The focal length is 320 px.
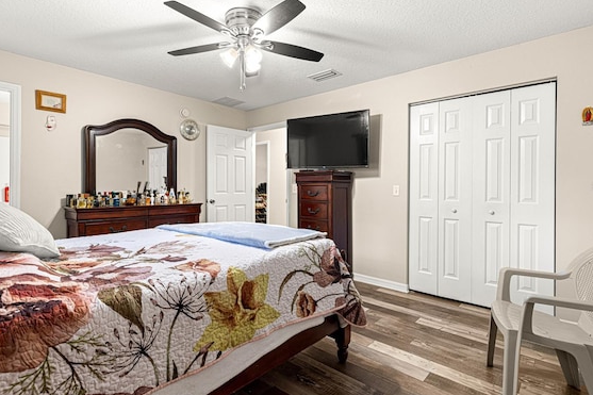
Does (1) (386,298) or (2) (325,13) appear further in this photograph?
(1) (386,298)

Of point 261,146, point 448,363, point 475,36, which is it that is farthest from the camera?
point 261,146

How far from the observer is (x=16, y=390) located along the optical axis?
0.87m

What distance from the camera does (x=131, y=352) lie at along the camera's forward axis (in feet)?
3.66

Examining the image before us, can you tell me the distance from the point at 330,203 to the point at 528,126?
2.01 metres

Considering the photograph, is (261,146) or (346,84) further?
(261,146)

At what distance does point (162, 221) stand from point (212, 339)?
2753 mm

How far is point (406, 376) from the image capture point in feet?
6.71

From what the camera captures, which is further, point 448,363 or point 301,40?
point 301,40

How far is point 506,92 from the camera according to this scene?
2.98 meters

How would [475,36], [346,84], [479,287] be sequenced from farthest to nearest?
[346,84]
[479,287]
[475,36]

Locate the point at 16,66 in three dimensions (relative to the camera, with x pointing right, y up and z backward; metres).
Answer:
(-2.67, 1.25, -2.98)

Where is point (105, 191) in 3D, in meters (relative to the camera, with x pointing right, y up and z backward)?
(-2.20, 0.08, -3.68)

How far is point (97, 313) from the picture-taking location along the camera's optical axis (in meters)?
1.04

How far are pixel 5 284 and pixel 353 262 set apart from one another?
354 centimetres

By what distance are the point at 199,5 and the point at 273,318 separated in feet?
6.77

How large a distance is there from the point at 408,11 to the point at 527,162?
1.71m

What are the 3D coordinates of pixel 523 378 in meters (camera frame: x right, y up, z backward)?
(1.38, -1.10, -2.05)

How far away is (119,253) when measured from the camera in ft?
5.56

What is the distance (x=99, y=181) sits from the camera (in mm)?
3627

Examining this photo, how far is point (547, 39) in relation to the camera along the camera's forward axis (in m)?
2.71

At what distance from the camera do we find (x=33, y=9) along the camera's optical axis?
2.18 meters

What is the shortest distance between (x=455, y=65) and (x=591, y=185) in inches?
61.0
